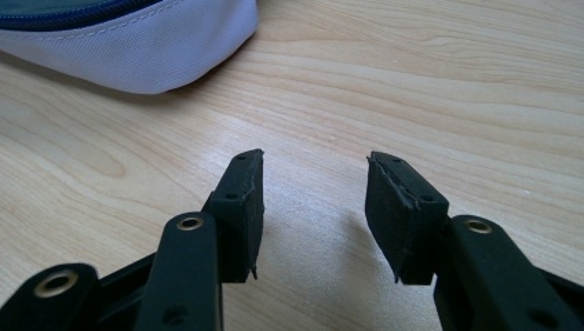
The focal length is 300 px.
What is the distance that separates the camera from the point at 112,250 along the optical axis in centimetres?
10.9

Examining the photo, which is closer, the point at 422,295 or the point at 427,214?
the point at 427,214

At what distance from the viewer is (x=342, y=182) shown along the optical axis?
12.4 cm

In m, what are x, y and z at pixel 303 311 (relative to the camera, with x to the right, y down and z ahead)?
(0.004, 0.048, 0.098)

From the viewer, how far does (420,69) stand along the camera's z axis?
0.16 m

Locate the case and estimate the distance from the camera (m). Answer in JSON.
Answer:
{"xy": [130, 47], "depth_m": 0.114}

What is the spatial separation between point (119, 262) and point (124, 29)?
84 millimetres

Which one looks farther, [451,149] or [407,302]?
[451,149]

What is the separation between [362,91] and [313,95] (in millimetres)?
26

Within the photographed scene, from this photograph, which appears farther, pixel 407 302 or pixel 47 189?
pixel 47 189

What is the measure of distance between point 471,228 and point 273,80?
119 millimetres

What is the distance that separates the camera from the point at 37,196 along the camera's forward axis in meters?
0.12

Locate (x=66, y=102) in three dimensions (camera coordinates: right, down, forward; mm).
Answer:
(-114, -32, 151)

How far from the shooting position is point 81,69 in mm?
119

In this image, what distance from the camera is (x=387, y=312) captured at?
0.10 metres

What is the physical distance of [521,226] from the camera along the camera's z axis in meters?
0.11

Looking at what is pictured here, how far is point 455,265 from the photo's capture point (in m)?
0.06

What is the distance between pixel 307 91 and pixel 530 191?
10.7cm
